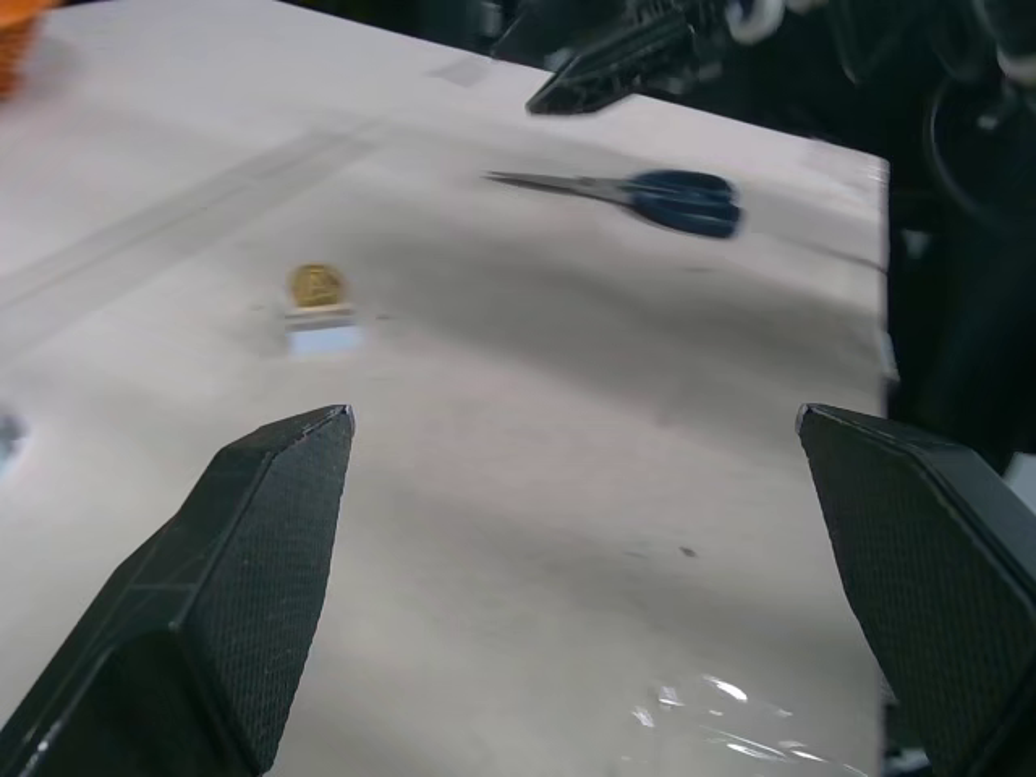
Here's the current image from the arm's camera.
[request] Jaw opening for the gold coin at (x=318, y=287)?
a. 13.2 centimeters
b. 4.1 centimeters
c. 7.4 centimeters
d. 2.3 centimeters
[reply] d.
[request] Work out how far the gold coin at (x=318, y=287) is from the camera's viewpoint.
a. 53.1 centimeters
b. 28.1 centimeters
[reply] b.
